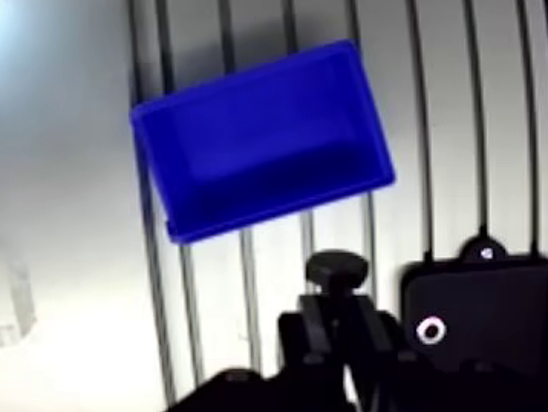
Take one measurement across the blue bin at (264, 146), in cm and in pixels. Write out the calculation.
Physical size ~ 17.1 cm
Edge pixels: (153, 177), (375, 108)
Size in pixels = sqrt((375 - 153)**2 + (177 - 108)**2) = 232 px
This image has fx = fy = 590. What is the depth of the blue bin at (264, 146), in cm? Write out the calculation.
Distance = focal length * physical size / size in pixels = 590 * 17.1 / 232 = 43.5 cm
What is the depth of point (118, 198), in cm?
46.4
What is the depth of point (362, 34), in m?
0.435
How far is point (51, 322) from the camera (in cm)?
49.1
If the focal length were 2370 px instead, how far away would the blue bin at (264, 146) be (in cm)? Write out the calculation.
Distance = focal length * physical size / size in pixels = 2370 * 17.1 / 232 = 174.7 cm
